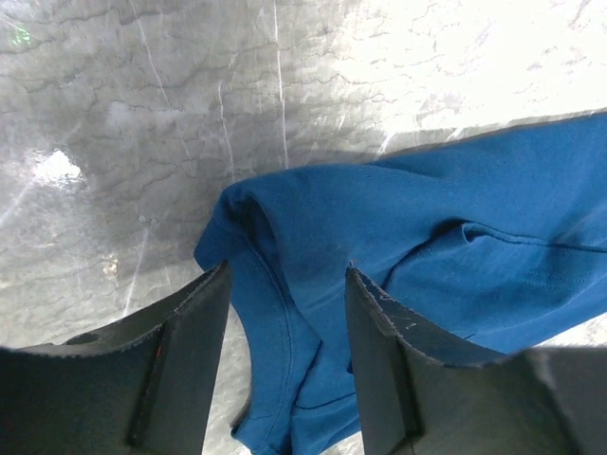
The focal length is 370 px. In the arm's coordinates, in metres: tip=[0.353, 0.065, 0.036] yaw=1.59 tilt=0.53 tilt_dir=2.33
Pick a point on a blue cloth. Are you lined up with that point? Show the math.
Blue cloth: at (481, 232)
Going straight down, the gripper lands at: (287, 273)
Offset right in the picture: about 0.101 m
Offset up in the picture: about -0.002 m
Picture right, in the arm's axes = (cos(yaw), sin(yaw)) = (cos(1.59), sin(1.59)) = (-0.019, 1.000)
Picture up, in the arm's axes = (-sin(yaw), cos(yaw)) = (-1.000, -0.019)
Move = offset right * picture right + offset up * picture up = 0.101 * (-0.019, 1.000) + (-0.002) * (-1.000, -0.019) = (0.000, 0.101) m
Target = tip + move = (0.353, 0.065) + (0.000, 0.101) = (0.353, 0.166) m
Distance to move = sqrt(0.000^2 + 0.101^2) = 0.101 m
Lined up (within 0.02 m)? 0.101 >= 0.02, so no
